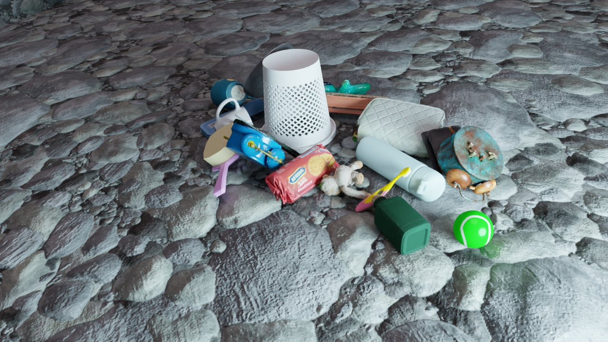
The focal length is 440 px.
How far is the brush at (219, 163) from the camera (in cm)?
99.9
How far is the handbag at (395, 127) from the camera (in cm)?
103.9
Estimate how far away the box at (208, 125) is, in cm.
120.5
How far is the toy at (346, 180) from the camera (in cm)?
89.9
